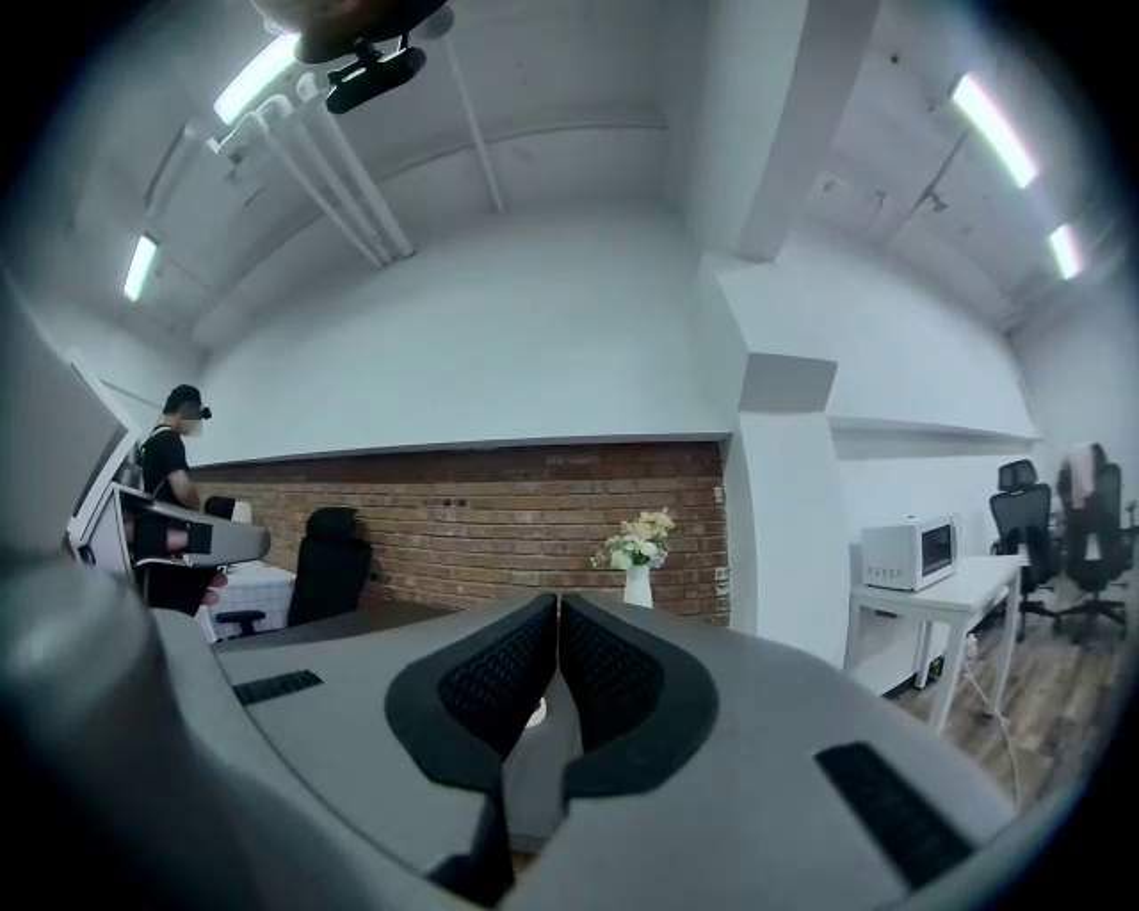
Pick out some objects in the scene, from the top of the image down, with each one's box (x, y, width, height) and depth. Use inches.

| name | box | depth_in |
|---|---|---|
| black office chair | [215, 507, 157, 130] | 36.2 |
| white flower vase | [623, 564, 30, 45] | 28.6 |

